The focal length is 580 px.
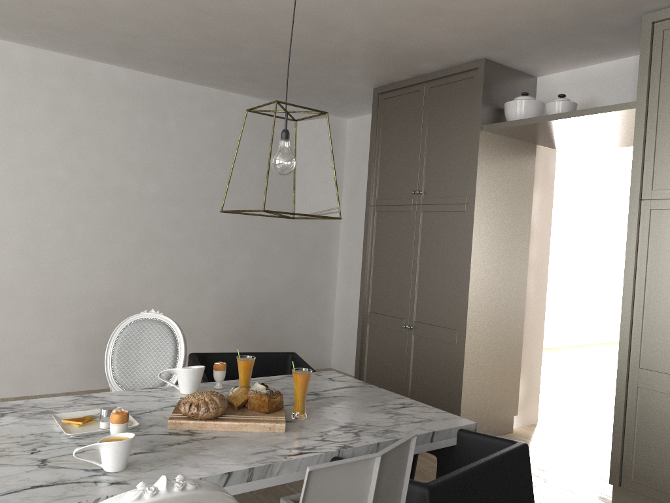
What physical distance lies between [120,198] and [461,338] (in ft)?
8.69

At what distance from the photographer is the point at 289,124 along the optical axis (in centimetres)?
513

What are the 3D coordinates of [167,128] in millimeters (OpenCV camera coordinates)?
(-1293, -949, 4488)

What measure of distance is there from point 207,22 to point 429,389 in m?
2.62

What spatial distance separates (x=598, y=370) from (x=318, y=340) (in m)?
3.18

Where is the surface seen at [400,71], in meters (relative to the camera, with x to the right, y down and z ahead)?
(0.44, -1.22, 3.93)

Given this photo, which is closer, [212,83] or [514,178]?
[514,178]

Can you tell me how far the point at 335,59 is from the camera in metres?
3.77

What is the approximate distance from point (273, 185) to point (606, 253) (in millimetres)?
5600

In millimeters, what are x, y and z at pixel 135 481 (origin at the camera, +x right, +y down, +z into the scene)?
(-478, 551, 1391)

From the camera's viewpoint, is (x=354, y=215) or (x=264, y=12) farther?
(x=354, y=215)

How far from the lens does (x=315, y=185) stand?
2.08m

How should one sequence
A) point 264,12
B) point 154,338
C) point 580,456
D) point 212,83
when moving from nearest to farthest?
point 154,338
point 264,12
point 580,456
point 212,83

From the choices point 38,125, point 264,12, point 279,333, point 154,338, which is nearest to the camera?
point 154,338

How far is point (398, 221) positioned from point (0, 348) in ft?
9.32

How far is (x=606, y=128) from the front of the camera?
3.27 m

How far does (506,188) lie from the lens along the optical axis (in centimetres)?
371

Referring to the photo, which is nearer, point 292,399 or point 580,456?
point 292,399

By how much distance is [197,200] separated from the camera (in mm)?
4663

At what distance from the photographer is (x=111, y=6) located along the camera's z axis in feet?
10.2

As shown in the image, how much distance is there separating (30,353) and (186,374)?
2415 millimetres

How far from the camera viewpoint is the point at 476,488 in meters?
1.60

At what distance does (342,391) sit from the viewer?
7.77 ft
